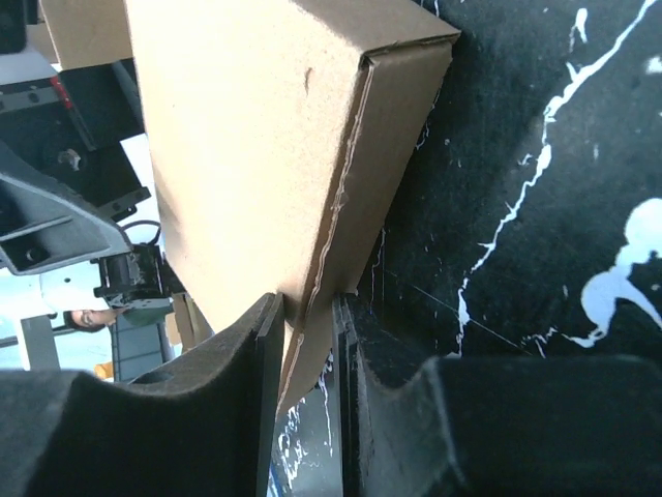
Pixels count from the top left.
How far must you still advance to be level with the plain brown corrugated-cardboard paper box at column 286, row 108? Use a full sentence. The along-axis distance from the fingertips to the plain brown corrugated-cardboard paper box at column 286, row 108 works out to 1.1 centimeters.
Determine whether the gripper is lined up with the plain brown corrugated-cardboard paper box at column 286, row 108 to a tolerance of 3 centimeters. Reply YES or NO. NO
